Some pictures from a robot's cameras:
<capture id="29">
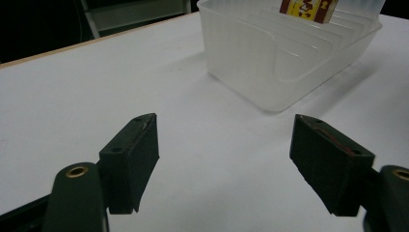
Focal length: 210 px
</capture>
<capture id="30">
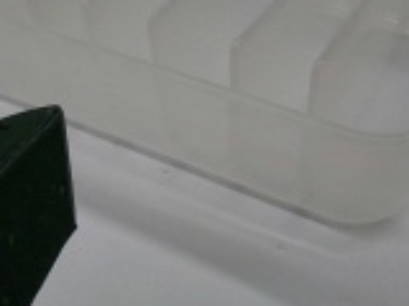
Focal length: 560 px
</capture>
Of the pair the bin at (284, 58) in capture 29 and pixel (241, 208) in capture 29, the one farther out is the bin at (284, 58) in capture 29.
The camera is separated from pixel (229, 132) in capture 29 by 0.22 meters.
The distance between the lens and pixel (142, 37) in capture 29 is 0.39 meters.
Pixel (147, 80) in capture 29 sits 0.30 meters from the camera.
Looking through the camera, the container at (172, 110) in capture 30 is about 0.18 meters away.
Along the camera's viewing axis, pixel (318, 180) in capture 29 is 0.08 meters out.
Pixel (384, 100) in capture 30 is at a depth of 0.23 meters.
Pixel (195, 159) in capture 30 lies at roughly 0.20 meters from the camera.
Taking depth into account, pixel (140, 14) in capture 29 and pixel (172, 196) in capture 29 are 1.80 meters apart.
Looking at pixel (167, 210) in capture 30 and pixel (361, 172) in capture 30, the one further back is pixel (167, 210) in capture 30.
